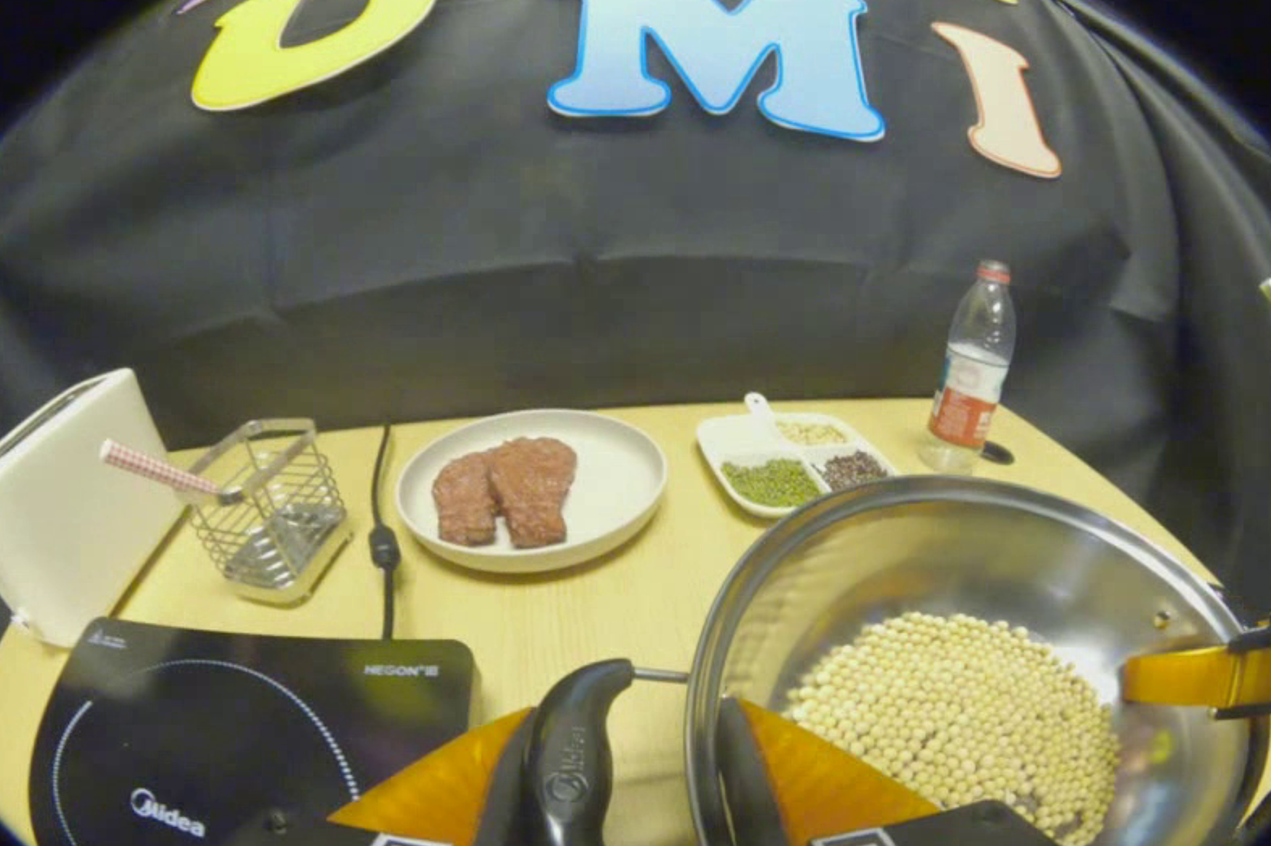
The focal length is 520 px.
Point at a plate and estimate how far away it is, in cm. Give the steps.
Location: (619, 477)
Edge pixels: (396, 490), (662, 490)
Size in the image = 662 − 396 = 266 px
True size ≈ 22.1 cm
Distance = focal length × true size / size in the image = 520 × 22.1 / 266 = 43.2 cm
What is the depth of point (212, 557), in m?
0.285
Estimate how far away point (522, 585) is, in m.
0.343
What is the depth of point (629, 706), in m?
0.253
